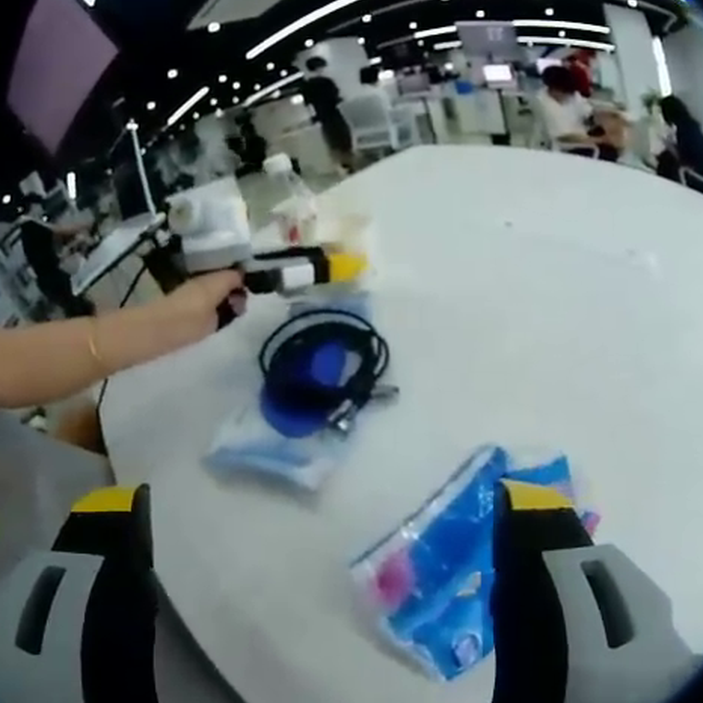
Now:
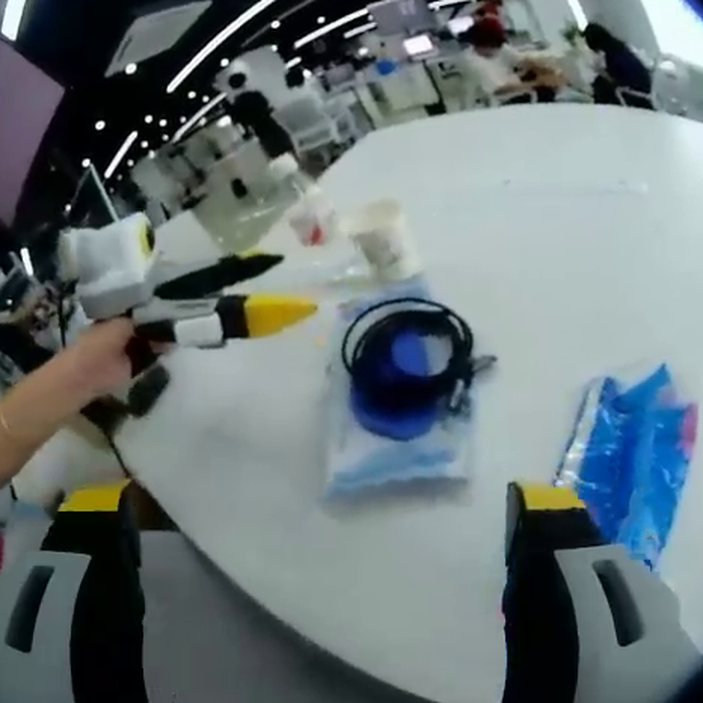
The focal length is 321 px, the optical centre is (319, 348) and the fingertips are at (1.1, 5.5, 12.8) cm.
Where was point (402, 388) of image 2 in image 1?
[300, 389]
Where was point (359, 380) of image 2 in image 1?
[273, 372]
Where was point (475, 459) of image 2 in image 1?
[338, 477]
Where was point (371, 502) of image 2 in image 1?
[241, 480]
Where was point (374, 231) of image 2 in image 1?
[342, 242]
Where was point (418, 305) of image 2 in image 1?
[352, 320]
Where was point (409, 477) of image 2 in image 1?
[271, 470]
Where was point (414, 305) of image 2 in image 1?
[349, 319]
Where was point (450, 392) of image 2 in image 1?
[335, 408]
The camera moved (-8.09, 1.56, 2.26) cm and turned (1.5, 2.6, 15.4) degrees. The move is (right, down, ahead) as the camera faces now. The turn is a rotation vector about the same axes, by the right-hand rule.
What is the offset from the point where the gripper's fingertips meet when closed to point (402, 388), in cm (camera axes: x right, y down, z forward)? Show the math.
Same point in image 1: (300, 389)
Lens distortion: small
Without the rotation = (300, 389) rotated by (-1.5, -2.6, -15.4) degrees = (298, 403)
Parallax in x = 298 - 402 = -104 px
Pixels from centre = 298 - 319 = -21 px
Depth = (focal length · move right - pixels from centre · move ahead) / parallax = (321 · (-8.09) - (-21) · 2.26) / (-104) = (-2596.89 - (-47.46)) / (-104) = -2549.43 / (-104) = 24.5 cm
Right of the camera ≈ 6.5 cm
Down from the camera ≈ 3.2 cm
From the fingertips = (right, down, depth) - fingertips = (6.5, 3.2, 24.5) - (1.1, 5.5, 12.8) = (5.4, -2.3, 11.7) cm
If I closed now, would that point be between the fingertips? no
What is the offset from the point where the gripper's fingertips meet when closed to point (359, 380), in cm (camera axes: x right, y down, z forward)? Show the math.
Same point in image 1: (273, 372)
Lens distortion: small
Without the rotation = (273, 372) rotated by (-1.5, -2.6, -15.4) degrees = (267, 394)
Parallax in x = 267 - 359 = -92 px
Pixels from centre = 267 - 319 = -52 px
Depth = (focal length · move right - pixels from centre · move ahead) / parallax = (321 · (-8.09) - (-52) · 2.26) / (-92) = (-2596.89 - (-117.52)) / (-92) = -2479.37 / (-92) = 26.9 cm
Right of the camera ≈ 3.5 cm
Down from the camera ≈ 2.8 cm
From the fingertips = (right, down, depth) - fingertips = (3.5, 2.8, 26.9) - (1.1, 5.5, 12.8) = (2.4, -2.7, 14.1) cm
If I closed now, would that point be between the fingertips? no
